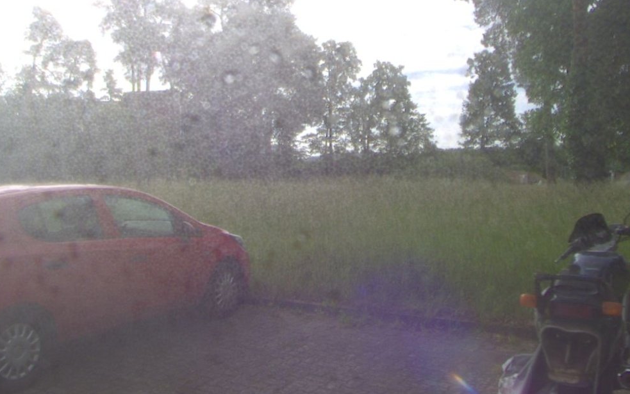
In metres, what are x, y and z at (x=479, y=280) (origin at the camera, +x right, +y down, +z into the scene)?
(1.68, 0.83, 6.64)

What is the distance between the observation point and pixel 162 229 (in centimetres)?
615

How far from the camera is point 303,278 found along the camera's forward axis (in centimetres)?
752

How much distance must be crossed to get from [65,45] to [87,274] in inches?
2993

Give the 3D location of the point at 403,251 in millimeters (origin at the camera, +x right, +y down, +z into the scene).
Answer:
(1045, 625, 7651)

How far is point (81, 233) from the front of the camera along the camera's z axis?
541 cm

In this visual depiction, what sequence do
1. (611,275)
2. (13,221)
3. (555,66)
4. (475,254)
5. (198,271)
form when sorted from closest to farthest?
(611,275) < (13,221) < (198,271) < (475,254) < (555,66)

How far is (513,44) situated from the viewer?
4668 centimetres

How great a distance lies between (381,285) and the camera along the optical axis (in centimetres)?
711

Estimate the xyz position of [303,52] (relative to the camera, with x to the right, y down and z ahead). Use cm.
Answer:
(-103, -1131, 5103)

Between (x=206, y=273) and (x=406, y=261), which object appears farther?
(x=406, y=261)

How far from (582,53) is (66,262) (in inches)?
850

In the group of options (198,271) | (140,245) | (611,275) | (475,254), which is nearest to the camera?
(611,275)

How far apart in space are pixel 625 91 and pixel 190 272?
16.3 m

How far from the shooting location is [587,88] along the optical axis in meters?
22.8

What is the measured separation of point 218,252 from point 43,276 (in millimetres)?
2157

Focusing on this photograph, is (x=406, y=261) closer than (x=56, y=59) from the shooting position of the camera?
Yes

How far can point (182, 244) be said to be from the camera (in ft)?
20.1

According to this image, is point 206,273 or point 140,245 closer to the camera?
point 140,245

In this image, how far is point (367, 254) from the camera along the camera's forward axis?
7.76m

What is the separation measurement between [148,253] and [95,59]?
2942 inches

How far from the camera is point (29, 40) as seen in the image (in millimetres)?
72835

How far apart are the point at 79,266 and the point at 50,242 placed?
0.85 metres
